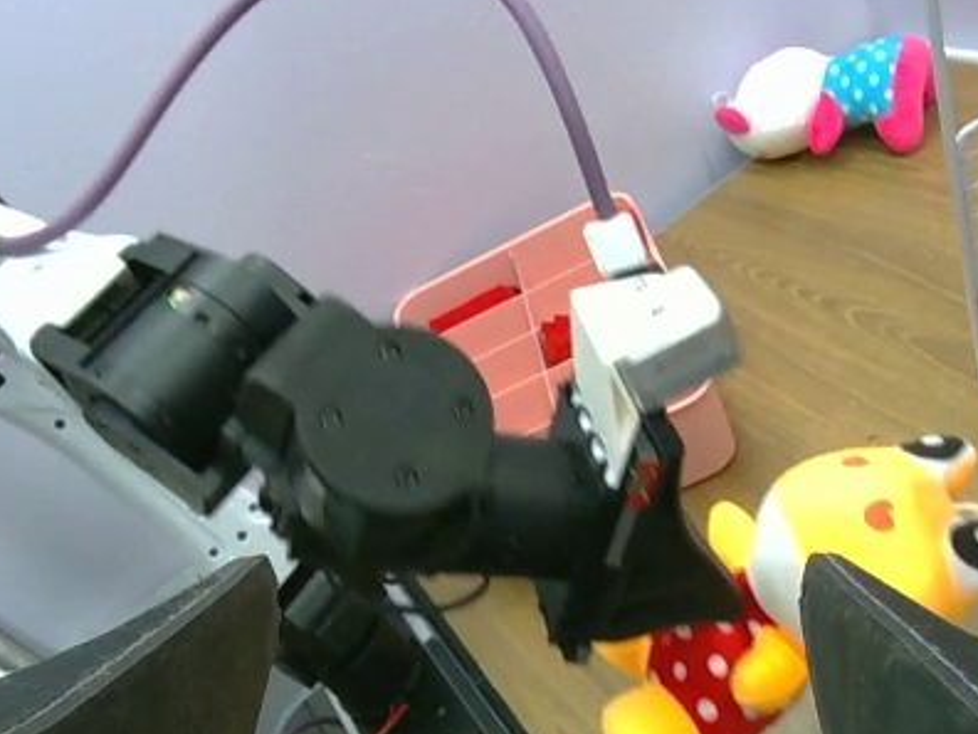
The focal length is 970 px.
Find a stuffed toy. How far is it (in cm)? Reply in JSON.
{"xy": [801, 100], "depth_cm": 88.0}
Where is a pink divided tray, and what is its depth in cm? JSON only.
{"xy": [549, 260], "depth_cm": 86.4}
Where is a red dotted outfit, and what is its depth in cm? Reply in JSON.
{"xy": [692, 663], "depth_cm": 43.9}
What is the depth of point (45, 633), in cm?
85.0
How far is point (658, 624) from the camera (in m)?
0.41
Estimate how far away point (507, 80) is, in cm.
84.8
